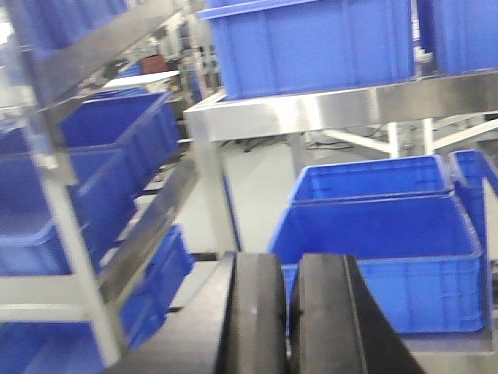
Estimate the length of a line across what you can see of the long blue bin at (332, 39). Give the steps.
True size ≈ 31.2 cm
Edges: (219, 60), (410, 26)
Size in pixels = √((410 - 219)² + (60 - 26)²) = 194 px
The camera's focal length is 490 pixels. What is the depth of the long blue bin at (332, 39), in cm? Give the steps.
Distance from the camera = focal length × true size / size in pixels = 490 × 31.2 / 194 = 78.8 cm
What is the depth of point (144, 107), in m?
1.495
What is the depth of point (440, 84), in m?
0.736
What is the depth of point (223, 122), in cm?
81.2
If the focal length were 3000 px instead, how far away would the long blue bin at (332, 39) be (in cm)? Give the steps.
Distance from the camera = focal length × true size / size in pixels = 3000 × 31.2 / 194 = 482.5 cm
